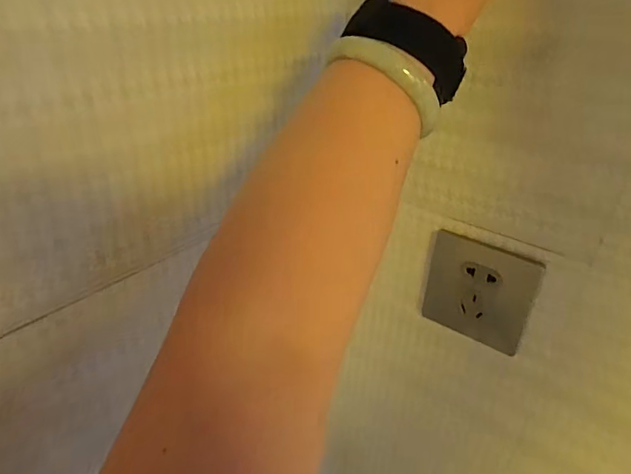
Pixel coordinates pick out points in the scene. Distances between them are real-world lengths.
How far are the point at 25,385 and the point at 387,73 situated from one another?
0.255 m

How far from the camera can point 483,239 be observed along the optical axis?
367mm

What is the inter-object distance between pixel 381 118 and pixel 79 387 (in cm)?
23.9

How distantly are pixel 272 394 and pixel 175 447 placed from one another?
0.131ft

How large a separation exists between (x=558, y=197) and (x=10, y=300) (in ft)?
1.110

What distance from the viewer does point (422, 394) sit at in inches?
18.65

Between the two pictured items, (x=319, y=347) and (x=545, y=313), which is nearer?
(x=319, y=347)

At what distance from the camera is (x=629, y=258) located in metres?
0.306

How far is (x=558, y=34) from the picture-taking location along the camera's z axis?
28.5 cm

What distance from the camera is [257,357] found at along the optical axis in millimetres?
185

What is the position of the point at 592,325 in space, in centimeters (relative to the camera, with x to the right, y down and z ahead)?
(20.2, 6.5, 33.8)

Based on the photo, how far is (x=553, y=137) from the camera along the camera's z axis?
307mm

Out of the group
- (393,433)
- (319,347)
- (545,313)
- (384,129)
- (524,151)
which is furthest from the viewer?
(393,433)

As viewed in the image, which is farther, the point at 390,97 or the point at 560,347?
the point at 560,347

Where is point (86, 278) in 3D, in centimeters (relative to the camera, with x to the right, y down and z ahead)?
(-13.2, 2.4, 26.8)

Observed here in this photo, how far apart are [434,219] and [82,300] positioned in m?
0.268

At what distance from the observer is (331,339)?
0.204 meters

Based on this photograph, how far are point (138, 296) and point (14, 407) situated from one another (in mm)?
88

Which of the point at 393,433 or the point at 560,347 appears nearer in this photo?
the point at 560,347

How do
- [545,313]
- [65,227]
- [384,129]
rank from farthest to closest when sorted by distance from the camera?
[545,313] → [65,227] → [384,129]

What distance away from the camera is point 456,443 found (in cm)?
47.2

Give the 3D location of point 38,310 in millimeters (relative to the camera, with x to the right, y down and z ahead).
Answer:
(-149, 40, 250)

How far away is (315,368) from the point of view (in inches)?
7.77
